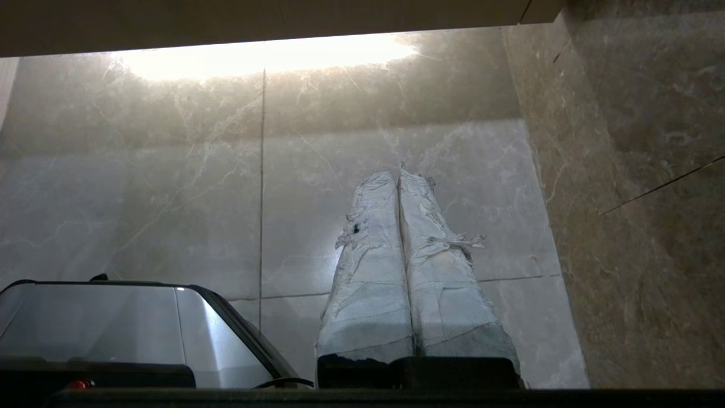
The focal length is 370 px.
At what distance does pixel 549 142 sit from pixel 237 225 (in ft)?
2.06

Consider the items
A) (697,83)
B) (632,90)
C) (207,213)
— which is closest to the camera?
(697,83)

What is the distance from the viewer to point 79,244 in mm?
693

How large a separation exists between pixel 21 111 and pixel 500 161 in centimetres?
104.1

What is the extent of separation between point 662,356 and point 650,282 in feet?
0.32

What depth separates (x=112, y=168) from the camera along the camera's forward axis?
0.74 metres

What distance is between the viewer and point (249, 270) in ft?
2.23

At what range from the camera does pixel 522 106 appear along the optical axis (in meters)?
0.80

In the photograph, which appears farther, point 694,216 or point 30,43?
point 30,43

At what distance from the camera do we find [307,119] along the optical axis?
2.574 ft

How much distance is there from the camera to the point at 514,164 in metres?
0.76

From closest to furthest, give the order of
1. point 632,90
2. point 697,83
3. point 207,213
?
point 697,83, point 632,90, point 207,213

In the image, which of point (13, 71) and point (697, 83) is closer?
point (697, 83)

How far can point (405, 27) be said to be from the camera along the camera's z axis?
606 millimetres

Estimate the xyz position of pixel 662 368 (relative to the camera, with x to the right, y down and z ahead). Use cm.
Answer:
(39.7, 21.7, 47.5)

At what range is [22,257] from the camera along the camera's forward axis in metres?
0.68

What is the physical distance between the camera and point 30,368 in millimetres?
405

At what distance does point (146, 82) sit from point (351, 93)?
462mm

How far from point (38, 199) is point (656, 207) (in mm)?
1063

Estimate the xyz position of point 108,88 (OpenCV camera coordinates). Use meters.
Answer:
(-0.573, -0.262, 0.806)

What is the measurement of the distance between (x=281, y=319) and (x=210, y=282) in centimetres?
15.3

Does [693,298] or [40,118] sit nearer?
[693,298]

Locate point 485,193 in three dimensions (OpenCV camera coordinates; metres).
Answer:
(0.246, -0.024, 0.738)
